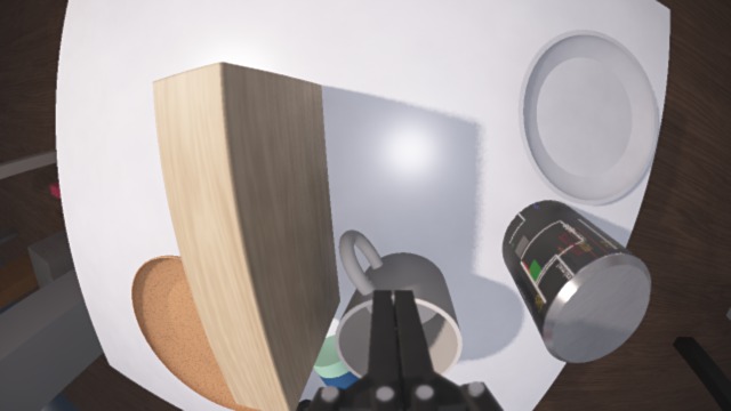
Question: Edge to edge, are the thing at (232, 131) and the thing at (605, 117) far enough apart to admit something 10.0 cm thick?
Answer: yes

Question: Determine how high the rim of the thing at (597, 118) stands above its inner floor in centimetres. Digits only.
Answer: 1.4

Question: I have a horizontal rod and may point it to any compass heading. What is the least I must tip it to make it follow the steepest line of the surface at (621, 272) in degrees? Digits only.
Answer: 0

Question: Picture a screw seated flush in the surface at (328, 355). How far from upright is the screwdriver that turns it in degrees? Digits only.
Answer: 90

